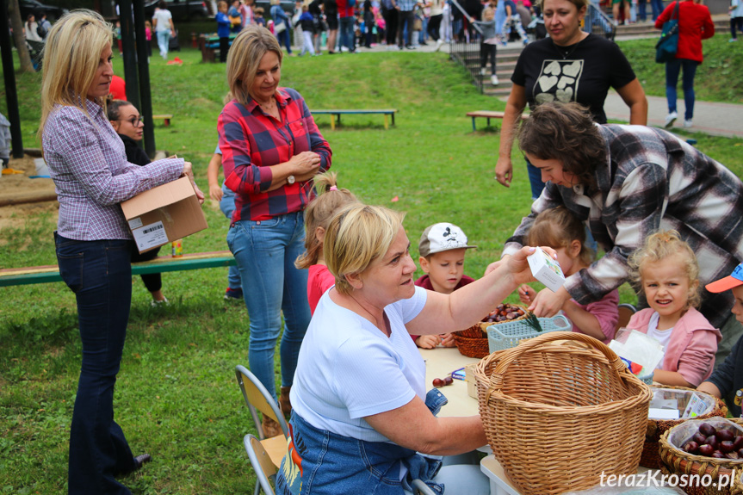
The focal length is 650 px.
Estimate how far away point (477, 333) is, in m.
3.043
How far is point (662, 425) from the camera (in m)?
2.129
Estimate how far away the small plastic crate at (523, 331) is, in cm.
287.3
